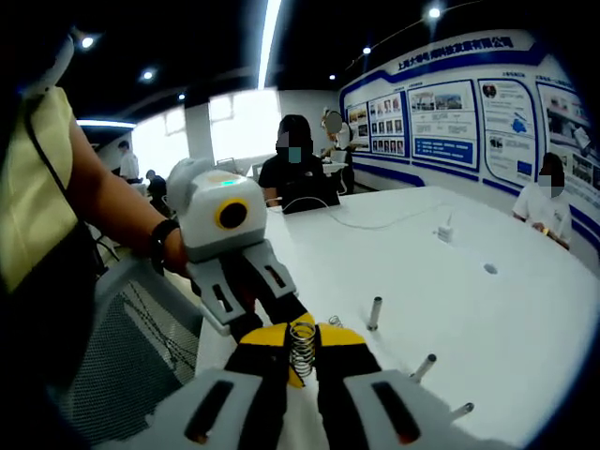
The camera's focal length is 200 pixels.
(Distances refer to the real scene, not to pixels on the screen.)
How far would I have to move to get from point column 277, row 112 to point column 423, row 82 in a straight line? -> That's roughly 3.33 m.
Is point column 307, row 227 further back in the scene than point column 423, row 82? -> no
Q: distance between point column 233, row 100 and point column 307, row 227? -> Roughly 4.61 m.
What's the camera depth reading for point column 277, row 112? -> Point column 277, row 112 sits about 4.03 m away.
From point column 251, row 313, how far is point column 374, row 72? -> Approximately 4.08 m.
